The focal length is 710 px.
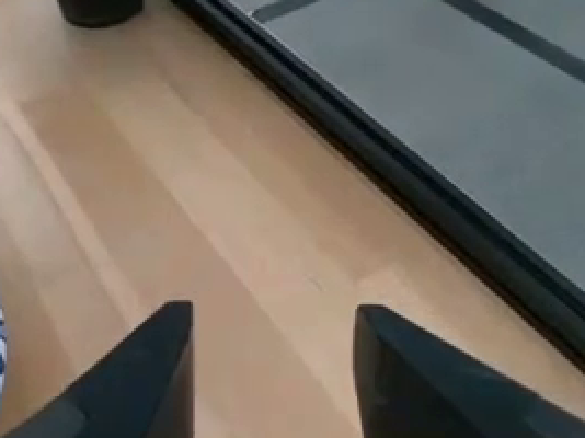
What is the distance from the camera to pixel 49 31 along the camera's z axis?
529 millimetres

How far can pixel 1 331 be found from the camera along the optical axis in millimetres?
287

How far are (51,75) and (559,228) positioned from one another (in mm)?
1328

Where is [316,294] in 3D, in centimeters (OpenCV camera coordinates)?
(1.1, 3.8, 36.1)

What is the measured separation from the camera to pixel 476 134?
179.6 centimetres

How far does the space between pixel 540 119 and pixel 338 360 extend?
5.371 ft

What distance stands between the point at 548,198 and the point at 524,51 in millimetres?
559

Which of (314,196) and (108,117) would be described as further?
(108,117)

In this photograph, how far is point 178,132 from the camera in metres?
0.447

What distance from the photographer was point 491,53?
2022 millimetres

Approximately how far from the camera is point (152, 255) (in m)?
0.376

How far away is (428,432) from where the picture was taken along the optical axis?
8.1 cm

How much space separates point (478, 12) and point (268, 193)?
1.936 m

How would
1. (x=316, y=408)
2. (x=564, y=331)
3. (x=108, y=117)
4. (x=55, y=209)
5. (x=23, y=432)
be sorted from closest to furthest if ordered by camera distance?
(x=23, y=432) < (x=316, y=408) < (x=564, y=331) < (x=55, y=209) < (x=108, y=117)

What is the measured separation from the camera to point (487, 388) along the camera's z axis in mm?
80

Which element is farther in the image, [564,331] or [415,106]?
[415,106]

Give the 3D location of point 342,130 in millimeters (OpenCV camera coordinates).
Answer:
(28, -53, 430)

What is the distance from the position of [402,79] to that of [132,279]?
167.4 centimetres

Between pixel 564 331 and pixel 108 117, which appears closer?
pixel 564 331

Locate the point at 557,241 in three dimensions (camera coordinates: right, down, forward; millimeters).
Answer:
(547, 49, 1564)

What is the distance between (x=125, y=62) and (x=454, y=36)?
1.727 m

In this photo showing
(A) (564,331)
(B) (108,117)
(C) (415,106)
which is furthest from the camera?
(C) (415,106)

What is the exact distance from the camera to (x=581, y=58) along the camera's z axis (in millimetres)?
2012
